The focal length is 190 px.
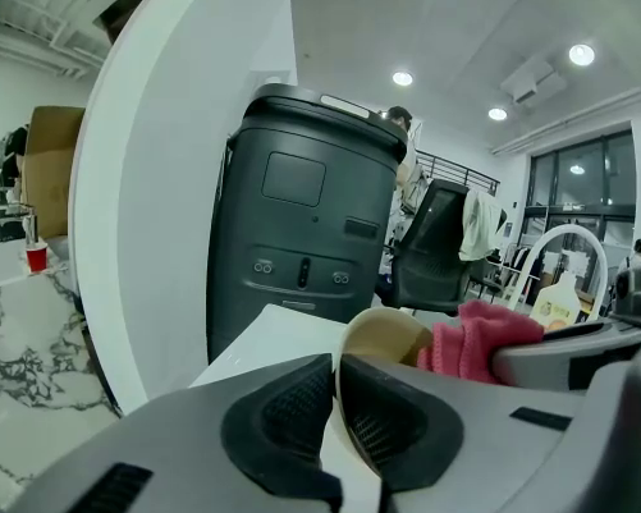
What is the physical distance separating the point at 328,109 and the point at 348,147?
0.121m

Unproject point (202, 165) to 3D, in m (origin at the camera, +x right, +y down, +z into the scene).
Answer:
(-0.254, -0.195, 0.364)

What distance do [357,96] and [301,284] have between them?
18.693 feet

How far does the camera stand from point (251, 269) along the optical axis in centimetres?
53.3

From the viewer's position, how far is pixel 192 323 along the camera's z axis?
1.454 ft

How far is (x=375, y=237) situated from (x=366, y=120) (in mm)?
345

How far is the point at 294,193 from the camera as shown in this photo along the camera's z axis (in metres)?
0.510

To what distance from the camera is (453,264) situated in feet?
2.870

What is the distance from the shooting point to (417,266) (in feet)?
2.832

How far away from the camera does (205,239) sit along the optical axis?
445mm

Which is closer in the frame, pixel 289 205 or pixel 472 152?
pixel 289 205

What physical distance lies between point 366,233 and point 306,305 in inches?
11.44

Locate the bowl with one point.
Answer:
(385, 335)

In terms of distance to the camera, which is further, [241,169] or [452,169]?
[452,169]

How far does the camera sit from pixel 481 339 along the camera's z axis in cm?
10.9

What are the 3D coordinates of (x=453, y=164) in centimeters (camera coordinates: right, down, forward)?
(425.5, -304.1, 513.4)

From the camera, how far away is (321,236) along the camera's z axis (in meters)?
0.548

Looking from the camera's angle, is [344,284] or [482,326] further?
[344,284]
